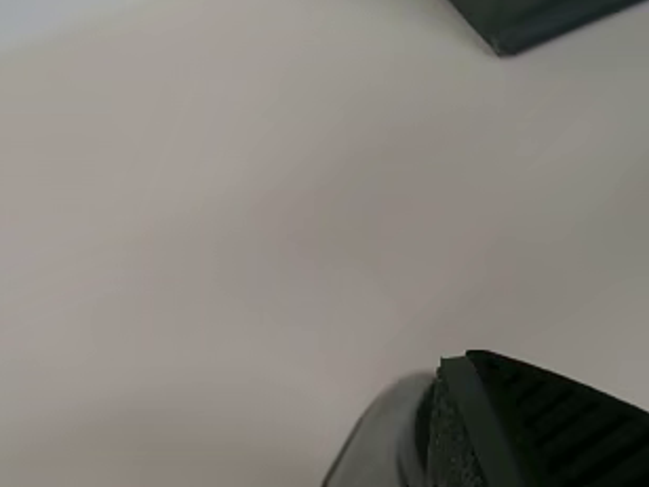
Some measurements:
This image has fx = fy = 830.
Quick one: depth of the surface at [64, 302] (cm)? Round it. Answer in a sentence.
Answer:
Measured from the camera, the surface at [64, 302] is 37 cm away.
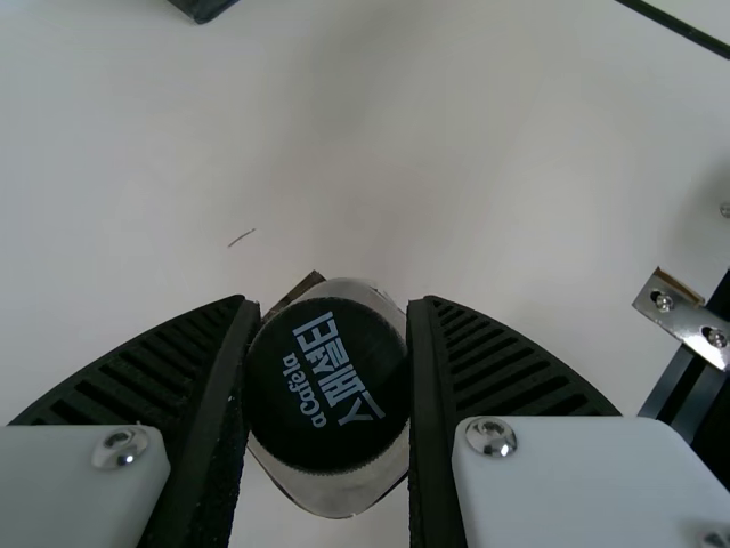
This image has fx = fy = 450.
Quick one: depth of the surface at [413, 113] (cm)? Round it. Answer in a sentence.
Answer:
Measured from the camera, the surface at [413, 113] is 37 cm away.
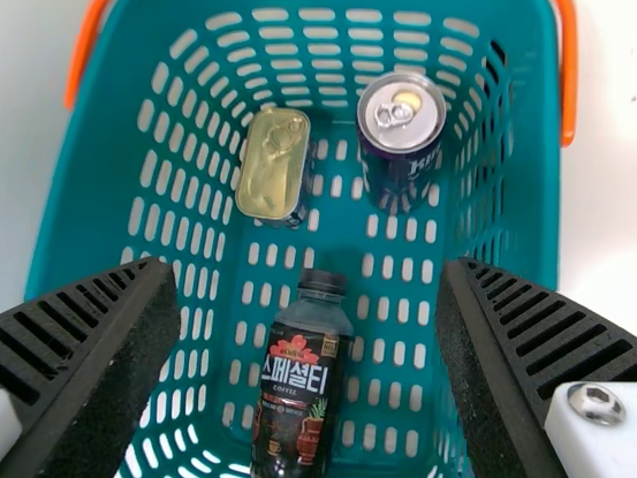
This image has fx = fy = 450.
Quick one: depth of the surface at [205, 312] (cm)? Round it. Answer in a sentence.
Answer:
Measured from the camera, the surface at [205, 312] is 39 cm away.
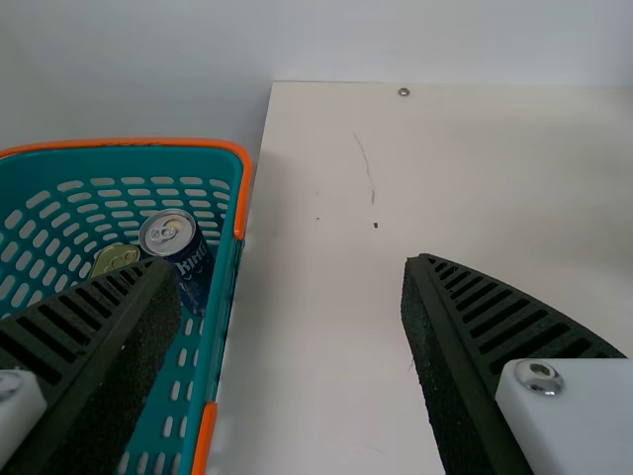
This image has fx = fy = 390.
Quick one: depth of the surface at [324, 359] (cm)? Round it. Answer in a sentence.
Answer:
Measured from the camera, the surface at [324, 359] is 32 cm away.
